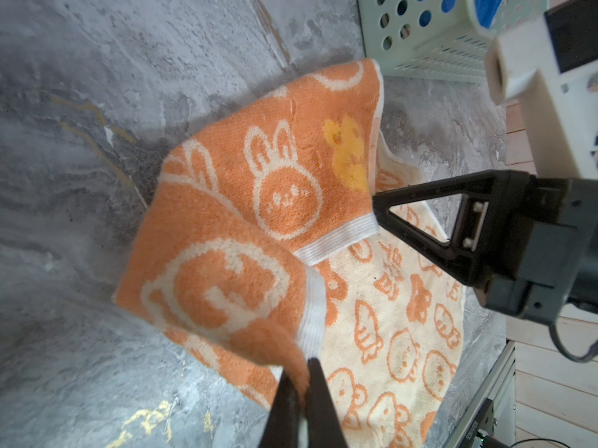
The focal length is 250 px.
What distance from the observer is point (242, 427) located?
0.147m

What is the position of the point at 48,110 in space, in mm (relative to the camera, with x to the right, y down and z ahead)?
(-96, -41, 98)

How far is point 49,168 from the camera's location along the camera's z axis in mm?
98

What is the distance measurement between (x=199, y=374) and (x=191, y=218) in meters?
0.086

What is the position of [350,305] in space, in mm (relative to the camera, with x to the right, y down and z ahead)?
(40, 60, 195)

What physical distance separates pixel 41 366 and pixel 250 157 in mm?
120

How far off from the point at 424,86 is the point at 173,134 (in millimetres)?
283

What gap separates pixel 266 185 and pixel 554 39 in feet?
0.517

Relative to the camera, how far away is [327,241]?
0.559 ft

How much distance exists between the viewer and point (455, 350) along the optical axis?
0.283 meters

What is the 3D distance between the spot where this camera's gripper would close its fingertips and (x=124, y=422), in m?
0.087

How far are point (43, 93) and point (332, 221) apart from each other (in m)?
0.147

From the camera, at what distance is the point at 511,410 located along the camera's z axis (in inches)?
22.76

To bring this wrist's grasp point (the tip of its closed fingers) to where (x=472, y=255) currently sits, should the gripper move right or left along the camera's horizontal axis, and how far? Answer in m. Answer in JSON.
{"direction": "right", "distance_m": 0.103}

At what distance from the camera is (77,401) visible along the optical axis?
10.2cm

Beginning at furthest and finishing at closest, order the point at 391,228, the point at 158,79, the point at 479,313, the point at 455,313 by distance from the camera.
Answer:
the point at 479,313 > the point at 455,313 > the point at 391,228 > the point at 158,79

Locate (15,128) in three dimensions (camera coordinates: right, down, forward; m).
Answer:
(-0.102, -0.032, 0.093)

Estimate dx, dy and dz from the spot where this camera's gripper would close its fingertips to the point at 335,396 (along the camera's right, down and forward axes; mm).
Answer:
(26, 65, 88)

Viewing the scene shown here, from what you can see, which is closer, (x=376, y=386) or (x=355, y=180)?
(x=355, y=180)

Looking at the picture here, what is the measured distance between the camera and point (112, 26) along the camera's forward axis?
0.111 metres

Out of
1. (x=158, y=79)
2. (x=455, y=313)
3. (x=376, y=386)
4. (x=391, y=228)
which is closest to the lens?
(x=158, y=79)

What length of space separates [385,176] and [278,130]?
116 millimetres

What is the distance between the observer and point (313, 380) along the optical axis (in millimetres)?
79

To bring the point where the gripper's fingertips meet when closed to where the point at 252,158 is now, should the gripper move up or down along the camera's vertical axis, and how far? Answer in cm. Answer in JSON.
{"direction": "up", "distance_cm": 8.7}

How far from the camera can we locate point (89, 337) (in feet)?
0.343

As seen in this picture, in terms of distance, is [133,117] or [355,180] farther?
[355,180]
